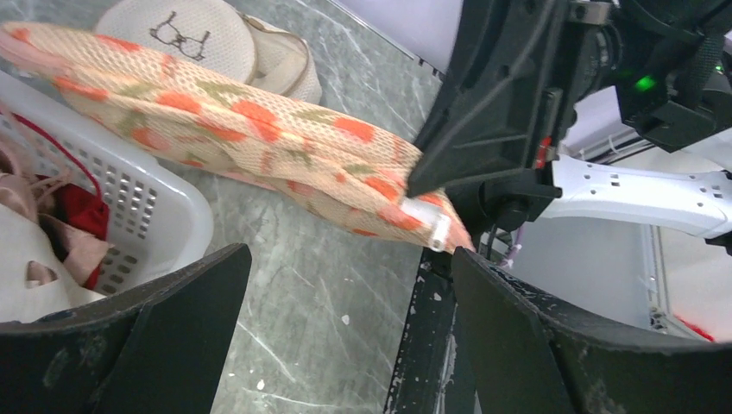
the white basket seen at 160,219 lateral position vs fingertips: 6 inches to the left
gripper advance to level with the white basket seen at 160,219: 4 inches
